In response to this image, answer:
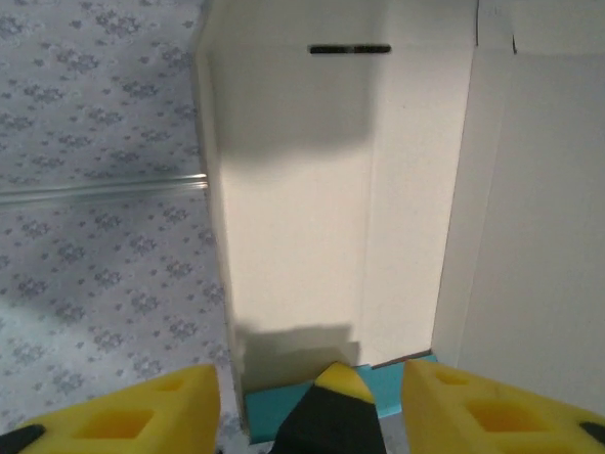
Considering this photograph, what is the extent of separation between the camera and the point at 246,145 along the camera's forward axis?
0.177m

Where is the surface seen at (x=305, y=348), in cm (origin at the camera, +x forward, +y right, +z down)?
(24.0, 0.2, 7.3)

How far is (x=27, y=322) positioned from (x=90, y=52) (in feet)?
1.595

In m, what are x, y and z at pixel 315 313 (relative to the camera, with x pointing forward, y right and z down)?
(0.233, 0.008, 0.051)

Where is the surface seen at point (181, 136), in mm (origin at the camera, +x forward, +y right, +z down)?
(714, -215, -161)

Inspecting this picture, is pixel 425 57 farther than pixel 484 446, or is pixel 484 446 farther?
pixel 425 57

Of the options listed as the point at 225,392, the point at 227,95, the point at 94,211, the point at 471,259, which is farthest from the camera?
the point at 94,211

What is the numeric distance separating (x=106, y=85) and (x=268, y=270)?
0.505 m

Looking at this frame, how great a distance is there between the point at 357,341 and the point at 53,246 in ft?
2.364

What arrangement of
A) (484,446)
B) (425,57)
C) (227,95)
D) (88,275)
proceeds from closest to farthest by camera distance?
(484,446), (227,95), (425,57), (88,275)

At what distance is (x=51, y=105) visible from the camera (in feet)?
1.944

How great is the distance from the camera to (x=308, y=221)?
209mm

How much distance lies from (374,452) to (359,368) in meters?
0.064

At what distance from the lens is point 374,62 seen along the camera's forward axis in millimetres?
184

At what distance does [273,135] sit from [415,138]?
3.08 inches

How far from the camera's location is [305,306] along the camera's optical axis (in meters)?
0.228

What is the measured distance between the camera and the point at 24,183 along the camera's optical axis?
0.766 metres

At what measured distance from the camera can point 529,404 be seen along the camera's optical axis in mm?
70

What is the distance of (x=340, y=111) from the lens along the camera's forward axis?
19.2 cm

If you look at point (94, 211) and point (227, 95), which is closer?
point (227, 95)

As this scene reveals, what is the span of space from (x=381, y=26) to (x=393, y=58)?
0.65 inches

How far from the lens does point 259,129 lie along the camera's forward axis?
17.9 cm
